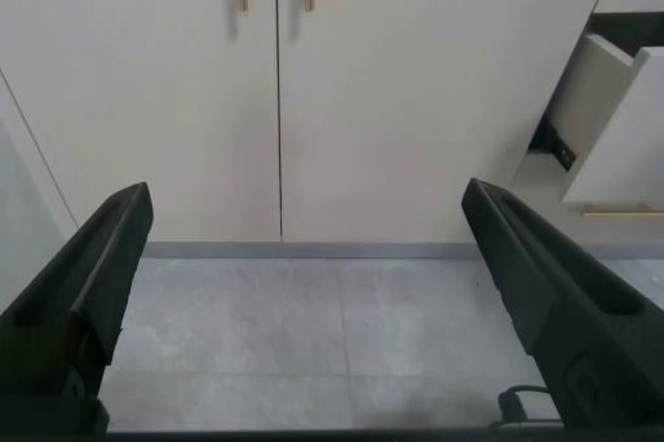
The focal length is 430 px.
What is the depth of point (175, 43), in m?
0.581
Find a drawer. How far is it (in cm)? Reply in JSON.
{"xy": [620, 110], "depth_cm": 53.0}
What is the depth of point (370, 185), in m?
0.762
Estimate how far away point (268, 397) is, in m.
0.753
